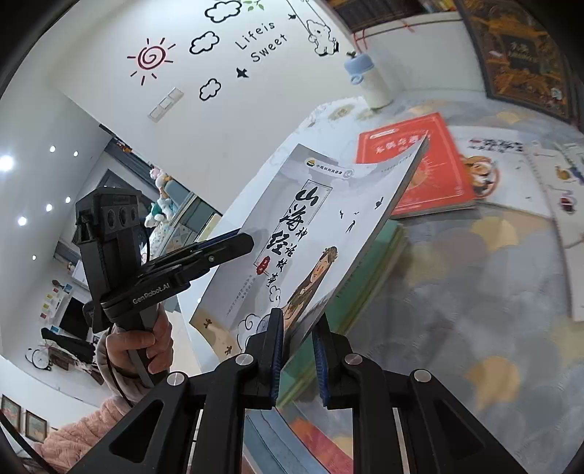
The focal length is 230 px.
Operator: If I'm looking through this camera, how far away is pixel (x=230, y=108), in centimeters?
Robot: 120.8 centimeters
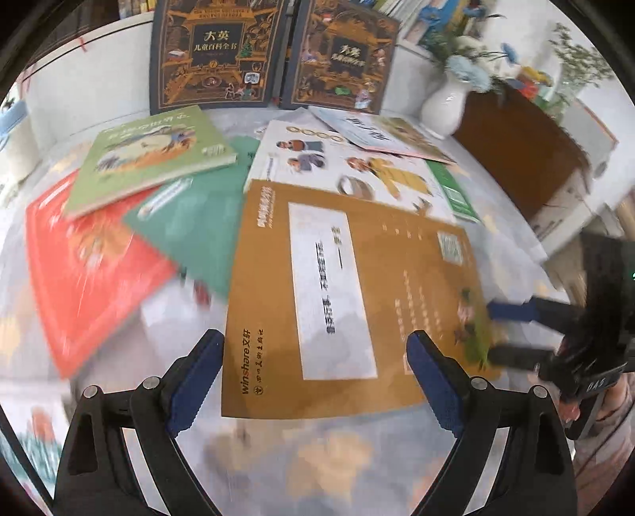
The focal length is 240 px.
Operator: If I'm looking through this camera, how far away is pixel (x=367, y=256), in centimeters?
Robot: 17.8 centimeters
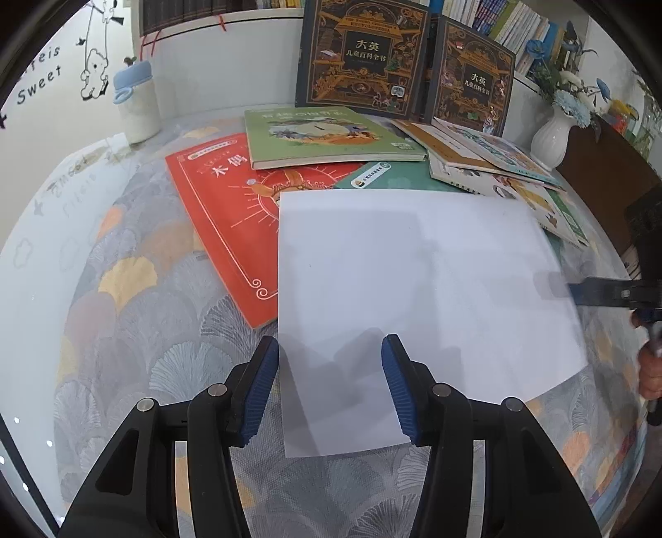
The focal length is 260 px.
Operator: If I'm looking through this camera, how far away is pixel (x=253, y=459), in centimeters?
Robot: 9.5 centimeters
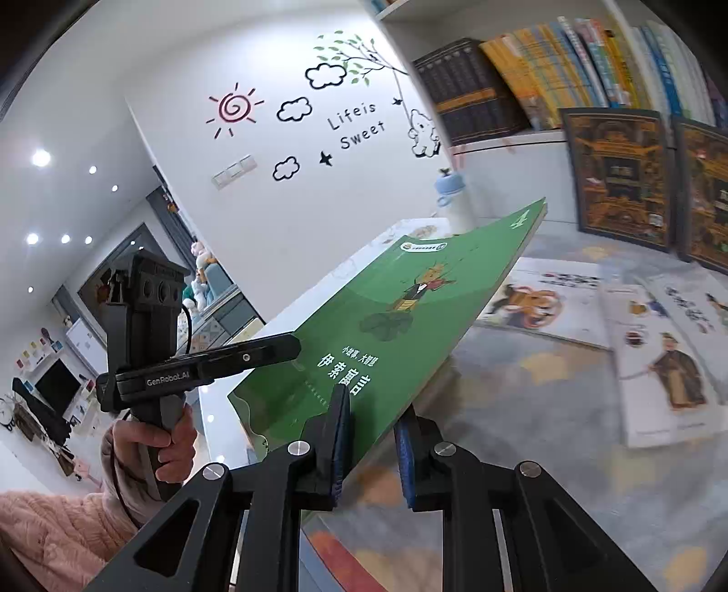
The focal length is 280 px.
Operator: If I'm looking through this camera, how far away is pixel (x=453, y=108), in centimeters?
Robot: 45.9 centimeters
